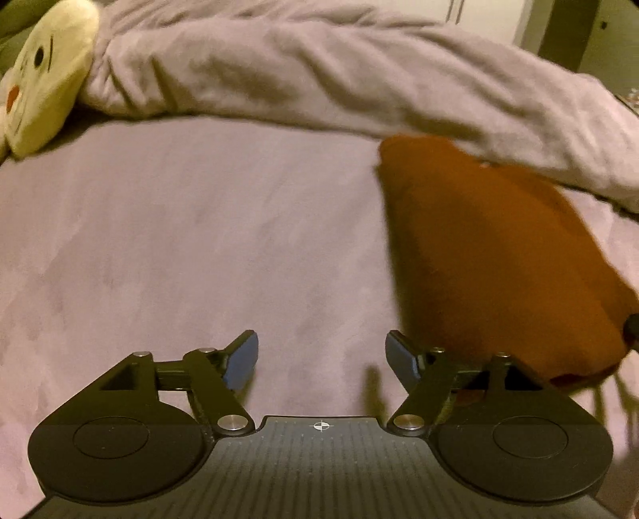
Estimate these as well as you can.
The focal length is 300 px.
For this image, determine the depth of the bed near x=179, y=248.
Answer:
Approx. 223 mm
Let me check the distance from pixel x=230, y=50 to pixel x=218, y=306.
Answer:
Approx. 329 mm
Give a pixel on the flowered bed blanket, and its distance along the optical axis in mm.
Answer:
I'd need a view that shows the flowered bed blanket, and this one doesn't.
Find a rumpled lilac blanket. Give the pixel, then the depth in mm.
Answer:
x=319, y=76, 311 mm
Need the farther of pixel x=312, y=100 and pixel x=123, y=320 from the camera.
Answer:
Pixel x=312, y=100
